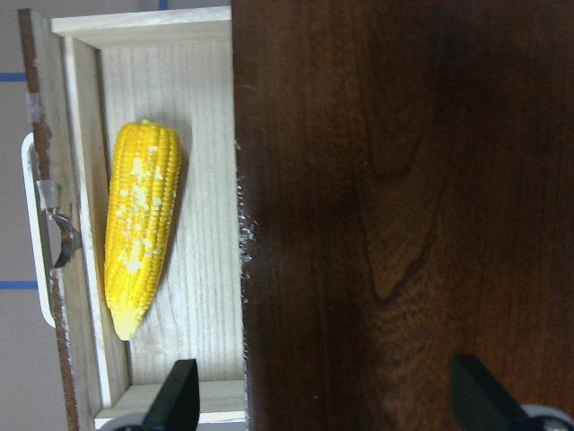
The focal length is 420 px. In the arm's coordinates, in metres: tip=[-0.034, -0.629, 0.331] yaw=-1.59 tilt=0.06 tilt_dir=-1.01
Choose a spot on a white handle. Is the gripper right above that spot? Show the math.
White handle: pixel (39, 224)
Where the gripper would land: (299, 286)
Error right in the image ≈ -0.206 m
Error up in the image ≈ 0.042 m
Image right, in the arm's axes = (cos(yaw), sin(yaw)) = (cos(-1.59), sin(-1.59)) = (-0.019, -1.000)
Image up, in the arm's axes = (-sin(yaw), cos(yaw)) = (1.000, -0.019)
Move = error right * image right + error up * image up = -0.206 * (-0.019, -1.000) + 0.042 * (1.000, -0.019) = (0.046, 0.205) m
Target = tip + move = (-0.034, -0.629) + (0.046, 0.205) = (0.012, -0.424) m
Length of the move = sqrt(0.046^2 + 0.205^2) = 0.210 m
Lined up (within 0.02 m)? 0.210 >= 0.02, so no
